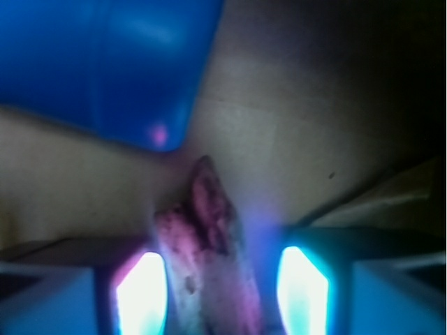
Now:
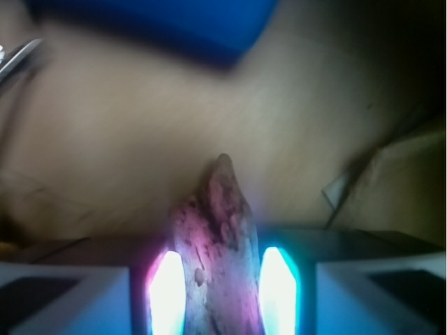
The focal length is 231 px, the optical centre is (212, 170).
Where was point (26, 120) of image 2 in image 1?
out of view
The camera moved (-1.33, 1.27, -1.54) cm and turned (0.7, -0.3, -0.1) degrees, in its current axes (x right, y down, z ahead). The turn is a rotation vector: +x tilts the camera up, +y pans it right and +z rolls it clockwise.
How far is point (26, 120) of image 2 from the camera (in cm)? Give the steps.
In image 1: out of view, so can't triangulate
Depth by eye ≈ 7.1 cm
